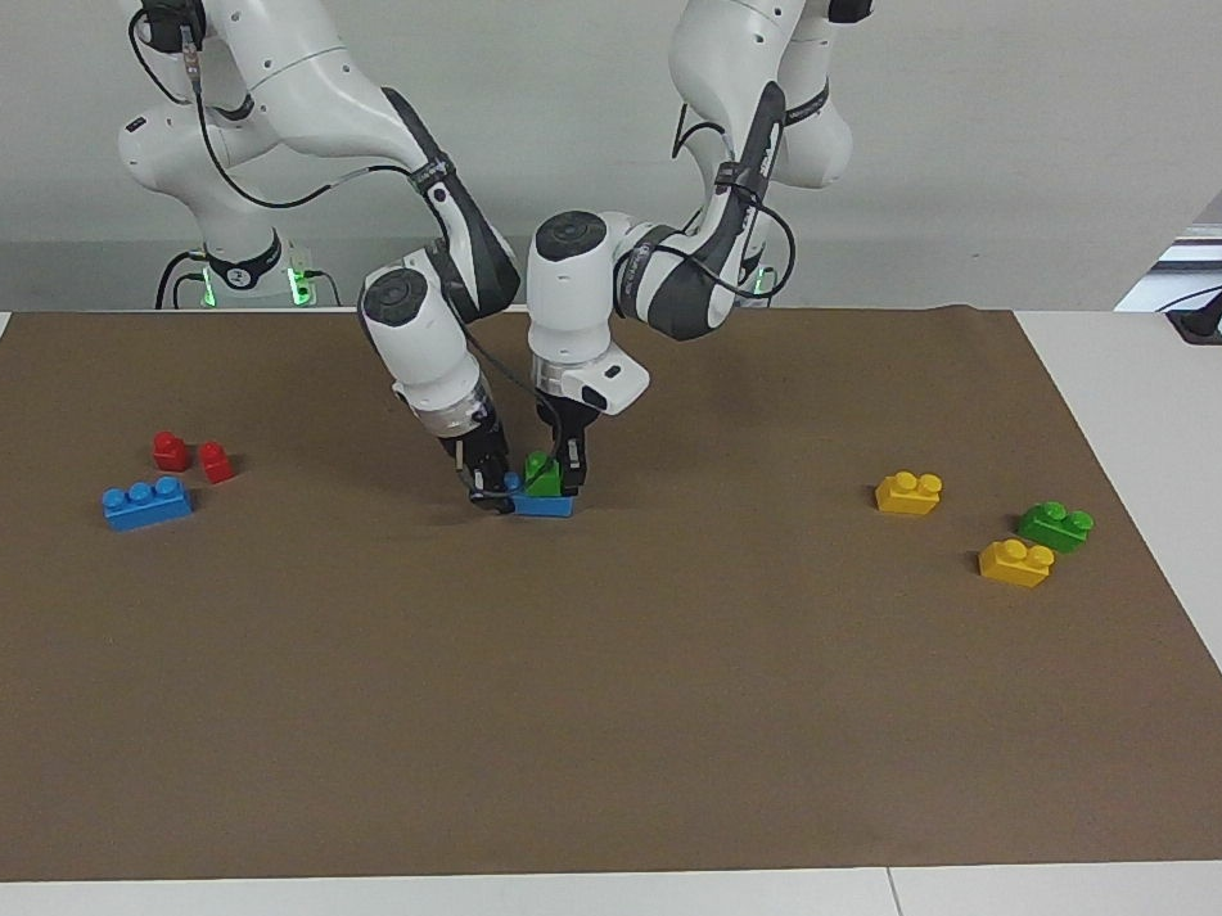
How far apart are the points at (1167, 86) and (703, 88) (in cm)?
157.8
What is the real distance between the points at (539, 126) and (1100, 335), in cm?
109.8
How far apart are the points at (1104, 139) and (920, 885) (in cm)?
178.1
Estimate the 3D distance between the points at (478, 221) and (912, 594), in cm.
68.6
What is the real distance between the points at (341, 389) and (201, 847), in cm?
60.9
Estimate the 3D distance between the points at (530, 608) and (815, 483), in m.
0.428
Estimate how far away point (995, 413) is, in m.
1.142
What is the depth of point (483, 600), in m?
0.955
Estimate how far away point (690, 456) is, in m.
1.085
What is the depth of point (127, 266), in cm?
193.8
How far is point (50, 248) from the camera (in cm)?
188.2
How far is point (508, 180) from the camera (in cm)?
178.4
